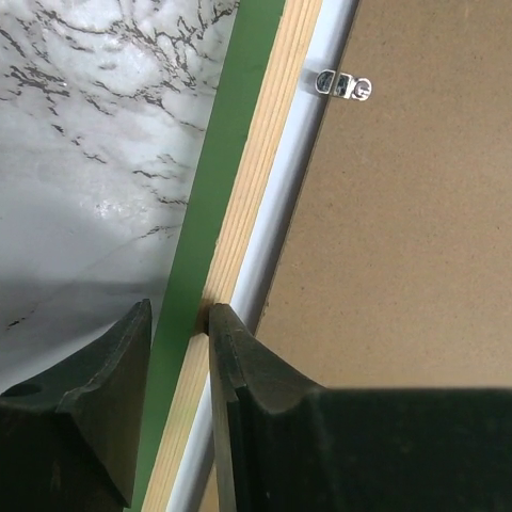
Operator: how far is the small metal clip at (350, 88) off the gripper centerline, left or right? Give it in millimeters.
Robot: 60 mm right
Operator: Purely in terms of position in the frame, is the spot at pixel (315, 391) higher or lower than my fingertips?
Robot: lower
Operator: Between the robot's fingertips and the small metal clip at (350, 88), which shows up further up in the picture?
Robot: the small metal clip at (350, 88)
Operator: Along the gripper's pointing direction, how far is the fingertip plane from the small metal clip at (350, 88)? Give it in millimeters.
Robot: approximately 61 mm
